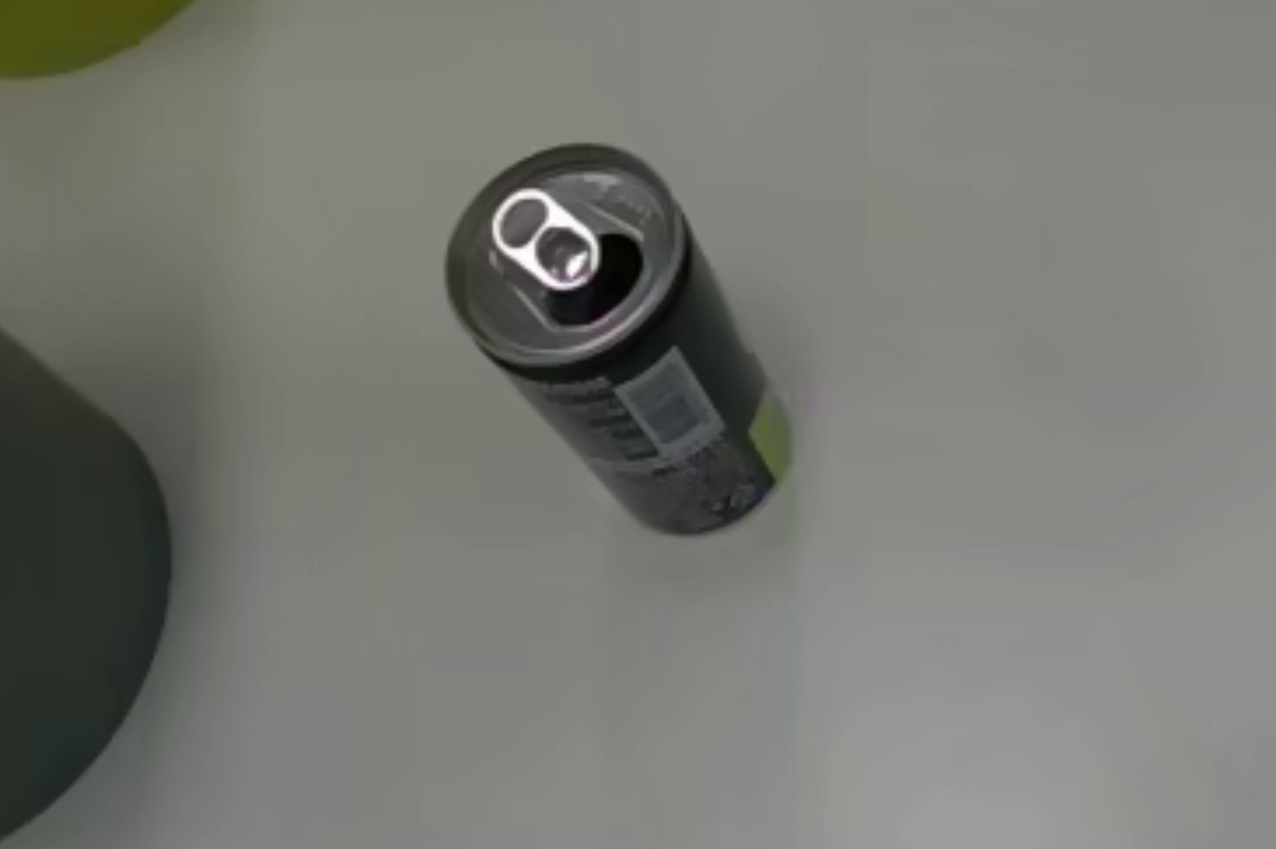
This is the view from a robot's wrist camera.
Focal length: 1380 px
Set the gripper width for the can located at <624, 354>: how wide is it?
0.048 meters.
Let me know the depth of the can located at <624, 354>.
0.285 meters.
